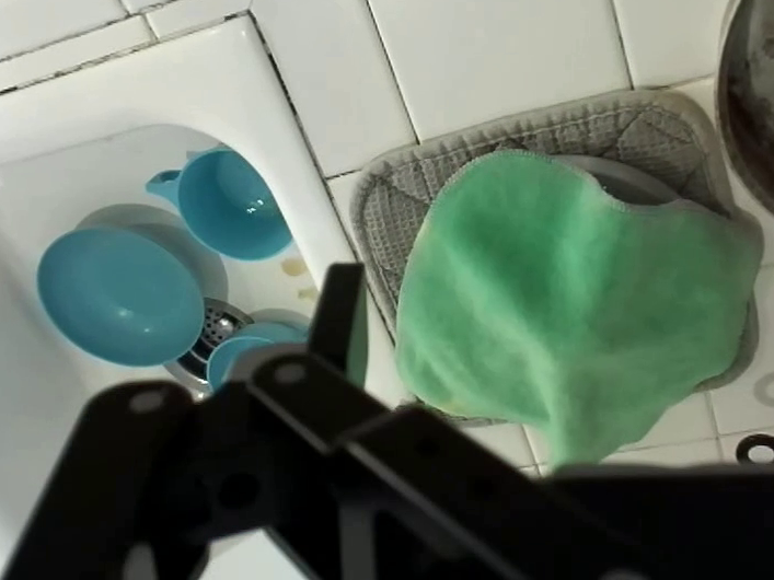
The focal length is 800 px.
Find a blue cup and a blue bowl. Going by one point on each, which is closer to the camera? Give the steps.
Blue cup: at (215, 189), depth ≈ 61.8 cm
Blue bowl: at (117, 288), depth ≈ 69.4 cm
Depths: 61.8 < 69.4
Closer: blue cup
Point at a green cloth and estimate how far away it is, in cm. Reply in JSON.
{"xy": [575, 297], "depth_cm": 37.3}
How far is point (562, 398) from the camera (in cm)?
40.5
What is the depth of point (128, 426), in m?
0.101
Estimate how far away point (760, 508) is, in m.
0.090
